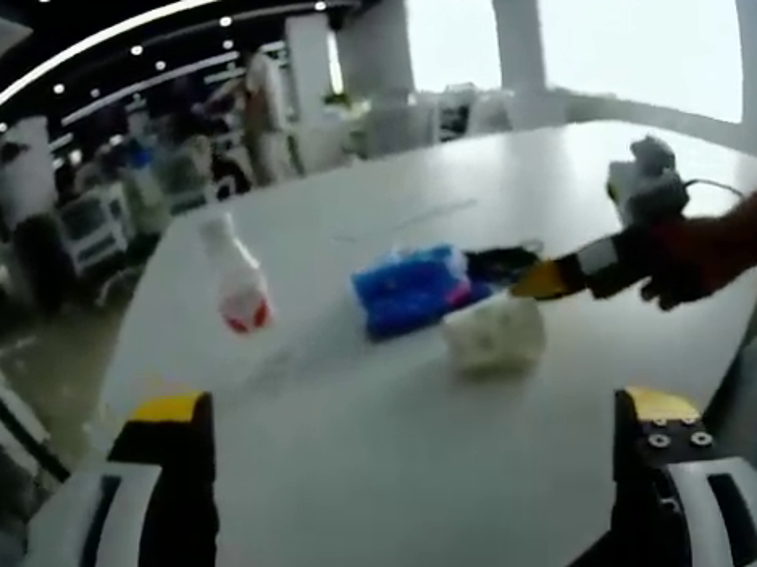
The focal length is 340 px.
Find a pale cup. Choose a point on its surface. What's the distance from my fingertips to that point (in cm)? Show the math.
Where the fingertips would meet: at (402, 385), depth ≈ 12.4 cm
Pale cup: at (494, 333), depth ≈ 28.7 cm
Ahead = object depth - fingertip depth = 28.7 - 12.4 = 16.3 cm
Right of the fingertips ≈ 7.7 cm
Down from the fingertips ≈ 2.0 cm
Total distance = sqrt(ahead^2 + right^2 + down^2) = sqrt(16.3^2 + 7.7^2 + 2.0^2) = 18.1 cm
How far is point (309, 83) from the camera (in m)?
4.83
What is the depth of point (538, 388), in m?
0.28
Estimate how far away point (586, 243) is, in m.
0.50
